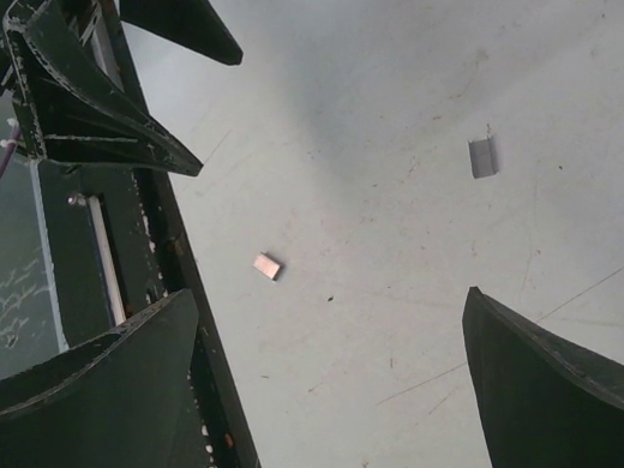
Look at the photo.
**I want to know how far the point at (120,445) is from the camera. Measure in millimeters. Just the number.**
97

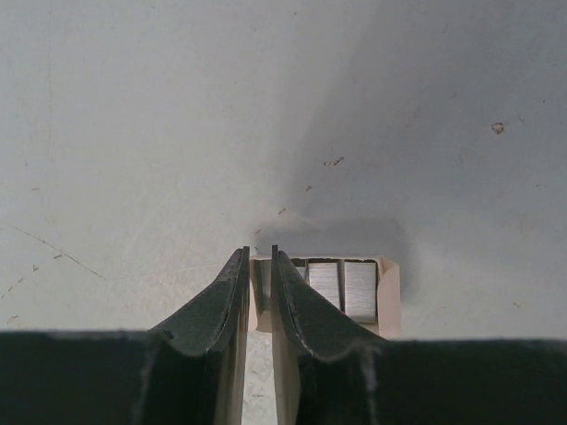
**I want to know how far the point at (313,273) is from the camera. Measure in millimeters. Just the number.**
162

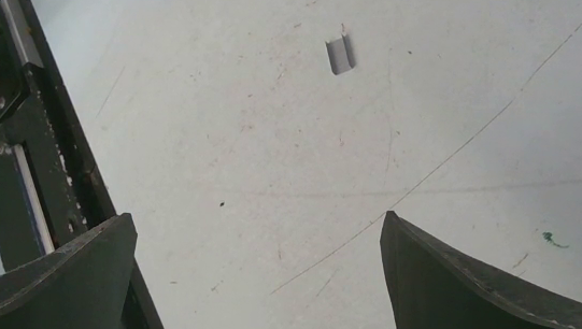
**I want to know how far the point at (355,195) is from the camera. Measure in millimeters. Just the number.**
301

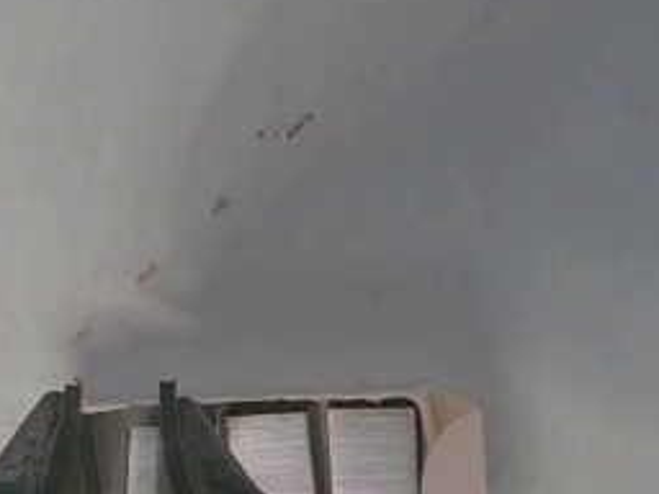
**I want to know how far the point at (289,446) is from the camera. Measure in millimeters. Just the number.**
159

